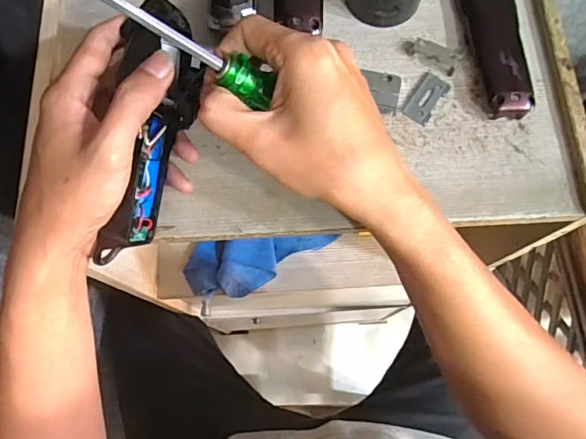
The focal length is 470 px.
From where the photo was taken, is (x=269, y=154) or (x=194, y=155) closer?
(x=269, y=154)

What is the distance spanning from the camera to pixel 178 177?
32.0 cm

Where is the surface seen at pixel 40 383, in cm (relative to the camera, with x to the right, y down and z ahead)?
(-15.9, 10.4, 29.5)

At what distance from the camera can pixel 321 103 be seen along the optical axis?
24.3 cm

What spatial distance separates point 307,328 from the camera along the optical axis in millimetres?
1177

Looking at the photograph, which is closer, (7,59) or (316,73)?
(316,73)

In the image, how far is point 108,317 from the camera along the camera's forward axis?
28.38 inches

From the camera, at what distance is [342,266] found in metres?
0.583

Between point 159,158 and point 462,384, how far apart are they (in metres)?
0.263

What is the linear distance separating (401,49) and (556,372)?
25.2cm

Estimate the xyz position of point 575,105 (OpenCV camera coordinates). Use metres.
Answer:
(0.202, -0.082, 0.333)

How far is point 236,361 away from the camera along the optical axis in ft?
3.772

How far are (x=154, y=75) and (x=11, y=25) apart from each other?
0.462ft

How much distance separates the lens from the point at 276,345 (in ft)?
3.836

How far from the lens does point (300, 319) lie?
1178mm

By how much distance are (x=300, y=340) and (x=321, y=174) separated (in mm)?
976

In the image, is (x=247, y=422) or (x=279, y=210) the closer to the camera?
(x=279, y=210)

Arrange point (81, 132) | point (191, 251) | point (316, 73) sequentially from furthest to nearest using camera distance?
point (191, 251), point (81, 132), point (316, 73)

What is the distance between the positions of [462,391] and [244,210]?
203 millimetres

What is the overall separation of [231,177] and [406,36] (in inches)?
6.86

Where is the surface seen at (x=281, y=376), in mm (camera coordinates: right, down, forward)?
(-29, 387, 1152)

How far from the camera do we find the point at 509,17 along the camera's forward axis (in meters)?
0.351

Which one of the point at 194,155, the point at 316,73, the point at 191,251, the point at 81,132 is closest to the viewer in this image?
the point at 316,73
